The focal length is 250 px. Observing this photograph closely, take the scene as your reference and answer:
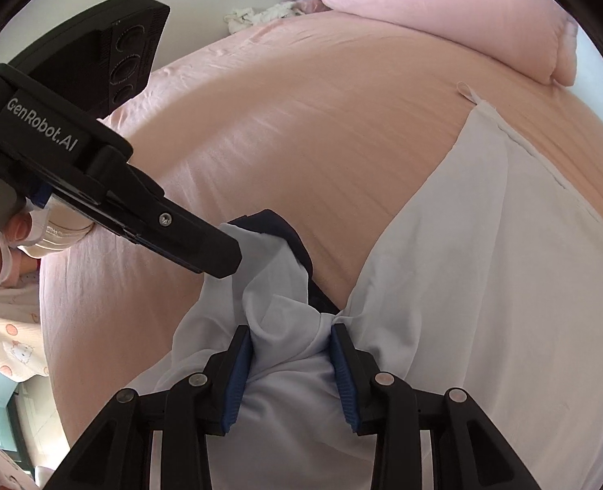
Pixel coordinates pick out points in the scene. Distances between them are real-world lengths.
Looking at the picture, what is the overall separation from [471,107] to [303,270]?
0.28m

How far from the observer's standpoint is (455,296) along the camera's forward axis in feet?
0.36

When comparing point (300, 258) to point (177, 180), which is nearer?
point (300, 258)

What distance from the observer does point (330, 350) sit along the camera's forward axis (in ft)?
0.34

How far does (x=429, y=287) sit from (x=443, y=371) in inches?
1.69

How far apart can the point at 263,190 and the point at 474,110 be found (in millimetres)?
246

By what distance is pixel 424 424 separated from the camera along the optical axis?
0.189 ft

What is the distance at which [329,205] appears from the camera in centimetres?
15.5

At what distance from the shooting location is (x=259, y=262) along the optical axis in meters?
0.13

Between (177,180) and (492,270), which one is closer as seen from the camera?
(492,270)

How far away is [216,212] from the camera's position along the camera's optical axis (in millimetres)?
167

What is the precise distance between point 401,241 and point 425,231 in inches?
0.70

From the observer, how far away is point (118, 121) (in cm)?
34.5

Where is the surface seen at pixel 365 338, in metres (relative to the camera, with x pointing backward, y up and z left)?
(-0.106, -0.042, -0.030)

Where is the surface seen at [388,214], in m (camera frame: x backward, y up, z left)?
(-0.145, 0.019, -0.053)

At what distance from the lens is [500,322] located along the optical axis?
98 millimetres

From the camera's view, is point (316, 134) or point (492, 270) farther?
point (316, 134)

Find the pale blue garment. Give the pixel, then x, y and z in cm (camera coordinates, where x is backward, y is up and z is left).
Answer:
(476, 293), at (-10.8, -2.4, -9.4)
